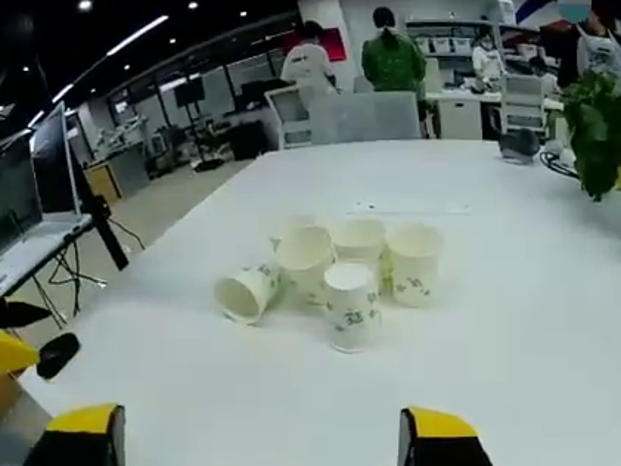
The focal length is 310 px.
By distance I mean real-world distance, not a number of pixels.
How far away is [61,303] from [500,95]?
153.94 inches

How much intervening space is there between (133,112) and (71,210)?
529.1 cm

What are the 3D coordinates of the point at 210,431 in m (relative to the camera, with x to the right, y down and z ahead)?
(-0.095, 0.200, 0.253)

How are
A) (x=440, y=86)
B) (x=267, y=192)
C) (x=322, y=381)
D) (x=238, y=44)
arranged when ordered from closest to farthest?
(x=322, y=381) < (x=267, y=192) < (x=440, y=86) < (x=238, y=44)

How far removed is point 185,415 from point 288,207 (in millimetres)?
527

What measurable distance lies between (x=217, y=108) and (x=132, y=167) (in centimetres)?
165.7

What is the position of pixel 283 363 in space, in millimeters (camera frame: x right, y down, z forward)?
(-27, 147, 327)

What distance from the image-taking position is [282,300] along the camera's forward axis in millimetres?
428

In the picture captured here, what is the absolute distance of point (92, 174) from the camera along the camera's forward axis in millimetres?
3804

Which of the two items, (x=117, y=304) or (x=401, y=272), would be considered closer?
(x=401, y=272)

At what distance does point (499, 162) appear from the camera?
794 mm

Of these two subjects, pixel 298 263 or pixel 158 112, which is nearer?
pixel 298 263

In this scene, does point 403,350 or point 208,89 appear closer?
point 403,350

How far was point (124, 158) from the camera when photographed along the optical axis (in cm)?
395.9

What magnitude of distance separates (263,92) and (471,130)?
8.741 feet

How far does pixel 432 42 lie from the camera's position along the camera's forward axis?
10.667ft

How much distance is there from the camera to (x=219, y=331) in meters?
0.388

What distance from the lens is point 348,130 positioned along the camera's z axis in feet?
3.834

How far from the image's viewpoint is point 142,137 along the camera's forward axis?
4448mm

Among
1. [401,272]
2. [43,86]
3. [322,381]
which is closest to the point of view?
[322,381]

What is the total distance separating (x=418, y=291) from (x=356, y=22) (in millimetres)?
4425

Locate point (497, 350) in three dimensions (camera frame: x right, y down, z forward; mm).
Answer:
(215, 122, 283)

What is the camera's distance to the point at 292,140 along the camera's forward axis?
7.221ft
